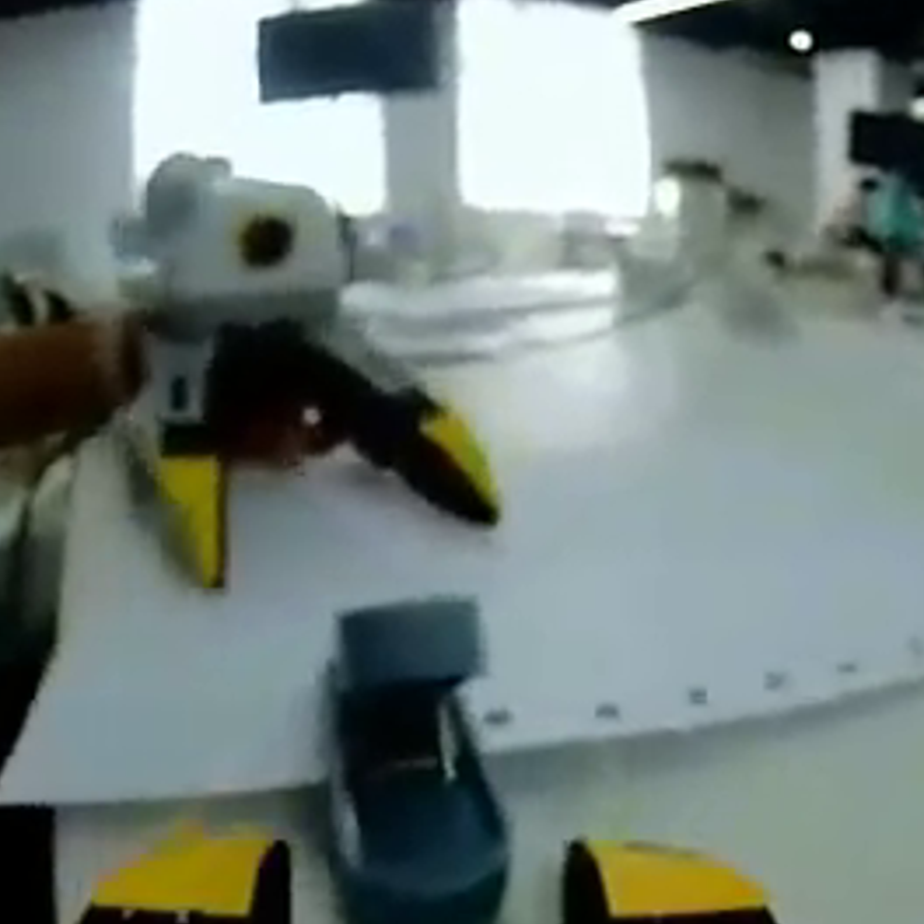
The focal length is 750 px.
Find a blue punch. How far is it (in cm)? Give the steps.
Location: (414, 785)
Edges: (330, 781), (488, 775)
Span in the image = √((488 − 330)² + (781 − 775)²) = 158 px
Real span ≈ 2.7 cm
Depth = focal length × real span ÷ span in the image = 750 × 2.7 ÷ 158 = 12.8 cm
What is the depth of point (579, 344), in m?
0.608
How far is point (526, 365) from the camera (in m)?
0.528
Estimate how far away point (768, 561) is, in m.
0.234
